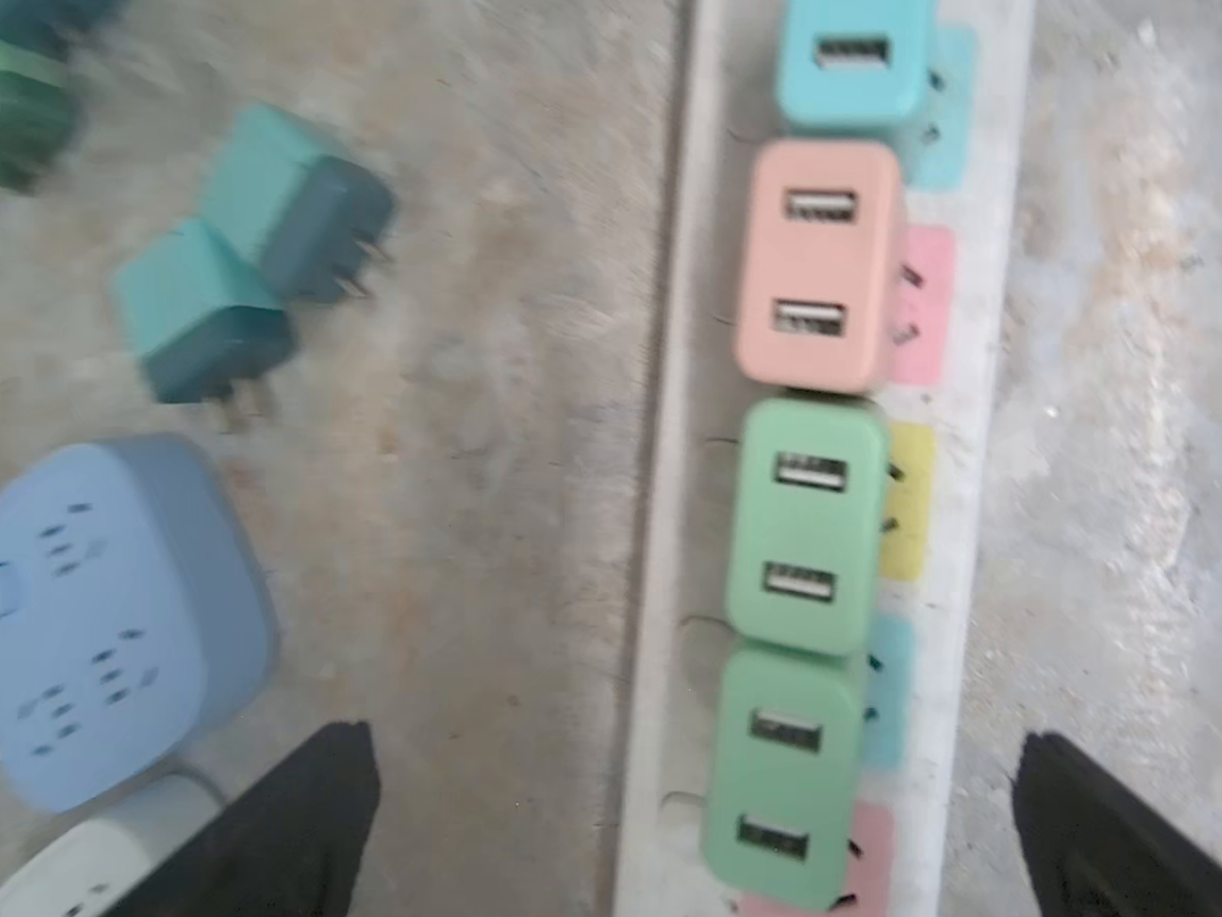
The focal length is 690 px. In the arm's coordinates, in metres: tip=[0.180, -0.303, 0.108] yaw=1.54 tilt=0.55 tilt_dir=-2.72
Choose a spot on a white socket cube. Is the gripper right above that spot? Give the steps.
White socket cube: pixel (91, 876)
Spot straight below the gripper: (734, 664)
Offset right in the picture ≈ -0.220 m
Offset up in the picture ≈ -0.101 m
Picture right, in the arm's axes = (cos(yaw), sin(yaw)) = (cos(1.54), sin(1.54)) = (0.031, 1.000)
Picture up, in the arm's axes = (-sin(yaw), cos(yaw)) = (-1.000, 0.031)
Move = offset right * picture right + offset up * picture up = -0.220 * (0.031, 1.000) + (-0.101) * (-1.000, 0.031) = (0.094, -0.223) m
Target = tip + move = (0.180, -0.303) + (0.094, -0.223) = (0.274, -0.526) m
Length of the move = sqrt(0.094^2 + (-0.223)^2) = 0.242 m
Lined up (within 0.02 m)? 0.242 >= 0.02, so no
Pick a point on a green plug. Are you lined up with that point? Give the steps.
Green plug: pixel (782, 777)
Spot straight below the gripper: (734, 664)
Offset right in the picture ≈ 0.009 m
Offset up in the picture ≈ -0.017 m
Picture right, in the arm's axes = (cos(yaw), sin(yaw)) = (cos(1.54), sin(1.54)) = (0.031, 1.000)
Picture up, in the arm's axes = (-sin(yaw), cos(yaw)) = (-1.000, 0.031)
Move = offset right * picture right + offset up * picture up = 0.009 * (0.031, 1.000) + (-0.017) * (-1.000, 0.031) = (0.017, 0.008) m
Target = tip + move = (0.180, -0.303) + (0.017, 0.008) = (0.197, -0.295) m
Length of the move = sqrt(0.017^2 + 0.008^2) = 0.019 m
Lined up (within 0.02 m)? 0.019 < 0.02, so yes
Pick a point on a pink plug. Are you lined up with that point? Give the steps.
Pink plug: pixel (815, 268)
Spot straight below the gripper: (734, 664)
Offset right in the picture ≈ 0.015 m
Offset up in the picture ≈ 0.066 m
Picture right, in the arm's axes = (cos(yaw), sin(yaw)) = (cos(1.54), sin(1.54)) = (0.031, 1.000)
Picture up, in the arm's axes = (-sin(yaw), cos(yaw)) = (-1.000, 0.031)
Move = offset right * picture right + offset up * picture up = 0.015 * (0.031, 1.000) + 0.066 * (-1.000, 0.031) = (-0.066, 0.017) m
Target = tip + move = (0.180, -0.303) + (-0.066, 0.017) = (0.114, -0.286) m
Length of the move = sqrt((-0.066)^2 + 0.017^2) = 0.068 m
Lined up (within 0.02 m)? 0.068 >= 0.02, so no
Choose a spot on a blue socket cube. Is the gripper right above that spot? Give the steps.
Blue socket cube: pixel (101, 622)
Spot straight below the gripper: (734, 664)
Offset right in the picture ≈ -0.214 m
Offset up in the picture ≈ -0.024 m (as if seen from straight overhead; perspective puts the point's pixel above the landing spot)
Picture right, in the arm's axes = (cos(yaw), sin(yaw)) = (cos(1.54), sin(1.54)) = (0.031, 1.000)
Picture up, in the arm's axes = (-sin(yaw), cos(yaw)) = (-1.000, 0.031)
Move = offset right * picture right + offset up * picture up = -0.214 * (0.031, 1.000) + (-0.024) * (-1.000, 0.031) = (0.017, -0.215) m
Target = tip + move = (0.180, -0.303) + (0.017, -0.215) = (0.197, -0.518) m
Length of the move = sqrt(0.017^2 + (-0.215)^2) = 0.216 m
Lined up (within 0.02 m)? 0.216 >= 0.02, so no
